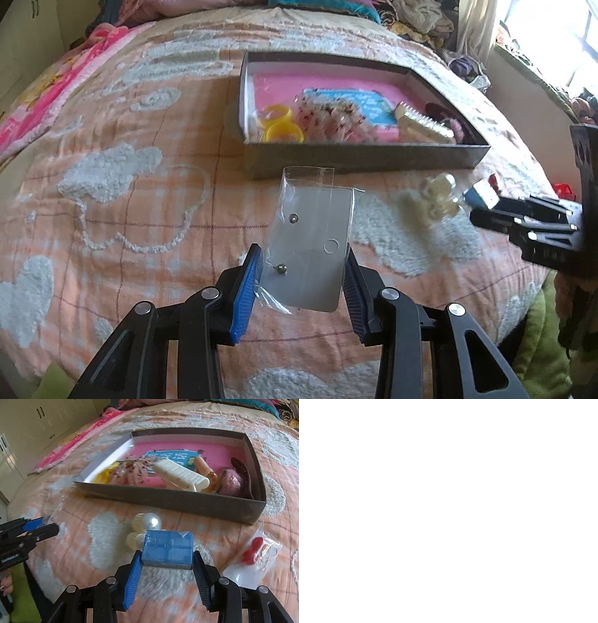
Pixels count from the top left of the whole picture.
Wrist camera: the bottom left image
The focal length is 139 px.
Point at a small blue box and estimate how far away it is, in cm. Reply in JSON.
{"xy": [167, 550], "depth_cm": 10.5}
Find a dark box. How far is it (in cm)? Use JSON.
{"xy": [248, 509], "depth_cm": 13.2}
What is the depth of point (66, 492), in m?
0.265
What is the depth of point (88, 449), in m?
0.423
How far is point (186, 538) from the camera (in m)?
0.110
